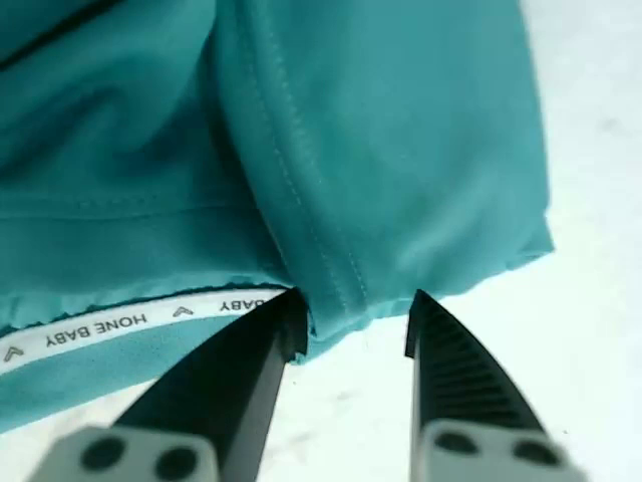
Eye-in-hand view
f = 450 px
Query: What's the distance from my viewpoint to pixel (425, 177), in cm? Just the number.
Result: 13.2
Query: Depth to pixel (165, 180), please. (in cm) Just the number.
Result: 11.8
Query: Distance between pixel (54, 455) and pixel (425, 177) please
(in cm) Just the number.
Result: 10.8
Query: Camera-wise, pixel (595, 40) or pixel (236, 375), which is closer?
Result: pixel (236, 375)
Query: How far away from the viewer does pixel (581, 442) sit, in cm? Just the number.
Result: 18.8
Query: Pixel (16, 168) — depth, in cm? Just the number.
Result: 10.8
Query: How far does the camera sit from pixel (54, 455), in cm? Just the number.
Result: 7.0
